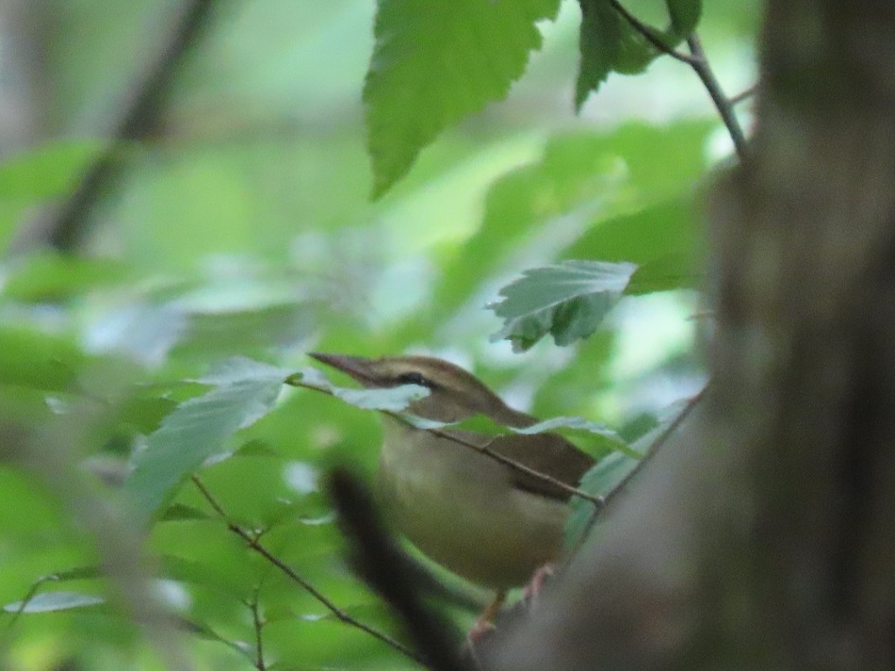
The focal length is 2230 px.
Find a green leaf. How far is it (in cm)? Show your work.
Pixel: (578, 203)
Edge pixels: (414, 329), (712, 125)
Size in the image = √((712 - 414)² + (329 - 125)²) = 361 px
Real size ≈ 9.1 cm
Depth = focal length × real size / size in the image = 2230 × 9.1 / 361 = 56.2 cm
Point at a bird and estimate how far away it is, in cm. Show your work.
Pixel: (469, 481)
Edge pixels: (347, 354), (541, 574)
Size in the image = √((541 - 347)² + (574 - 354)²) = 293 px
Real size ≈ 7.4 cm
Depth = focal length × real size / size in the image = 2230 × 7.4 / 293 = 56.3 cm
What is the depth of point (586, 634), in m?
0.282
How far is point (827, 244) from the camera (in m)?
0.278
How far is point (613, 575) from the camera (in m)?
0.283
